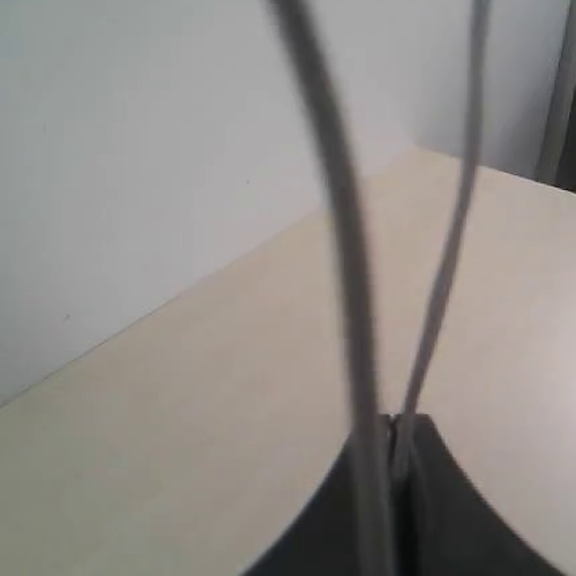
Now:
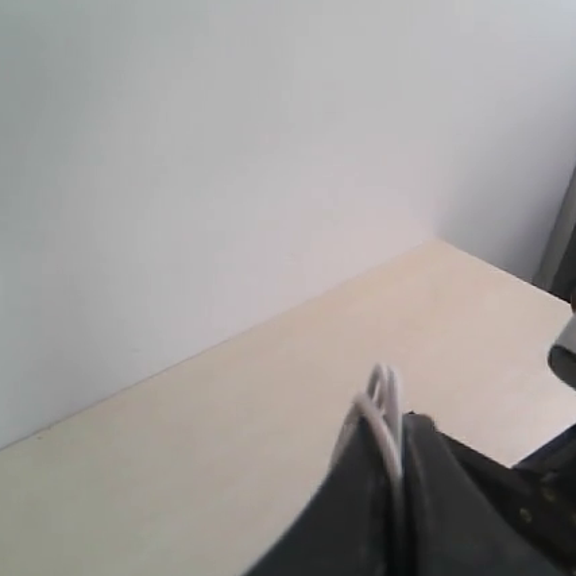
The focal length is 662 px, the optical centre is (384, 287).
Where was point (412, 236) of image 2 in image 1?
[389, 148]
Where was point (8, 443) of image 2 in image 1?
out of view
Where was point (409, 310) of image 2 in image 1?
[397, 230]
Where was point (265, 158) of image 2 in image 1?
[184, 57]
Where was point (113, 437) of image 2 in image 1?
[56, 425]
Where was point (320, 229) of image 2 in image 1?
[275, 147]
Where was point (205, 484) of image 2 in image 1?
[174, 464]
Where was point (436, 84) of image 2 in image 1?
out of view
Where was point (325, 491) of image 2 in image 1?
on the gripper
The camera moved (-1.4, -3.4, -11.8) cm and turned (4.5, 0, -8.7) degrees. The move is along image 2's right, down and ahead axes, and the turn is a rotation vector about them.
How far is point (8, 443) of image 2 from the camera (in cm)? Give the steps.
In image 1: out of view, so can't triangulate
Depth by eye ≈ 57.6 cm
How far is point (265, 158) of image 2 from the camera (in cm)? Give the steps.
In image 1: (184, 57)
Lens distortion: small
With the camera's turn undone = (184, 57) rotated by (-4.5, 0, 8.7) degrees = (221, 87)
Disparity in y = 87 - 158 = -71 px
Pixels from centre = 87 - 287 = -200 px
Depth = (focal length · move down - pixels from centre · move ahead) / disparity = (662 · (-3.4) - (-200) · (-11.8)) / (-71) = (-2250.8 - 2360) / (-71) = -4610.8 / (-71) = 64.9 cm
